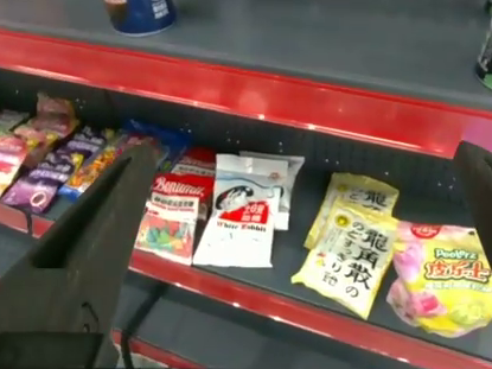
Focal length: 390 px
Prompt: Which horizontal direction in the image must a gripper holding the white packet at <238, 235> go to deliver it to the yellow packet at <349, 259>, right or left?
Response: Right.

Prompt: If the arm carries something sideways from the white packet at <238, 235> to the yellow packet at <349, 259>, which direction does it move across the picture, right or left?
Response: Right.

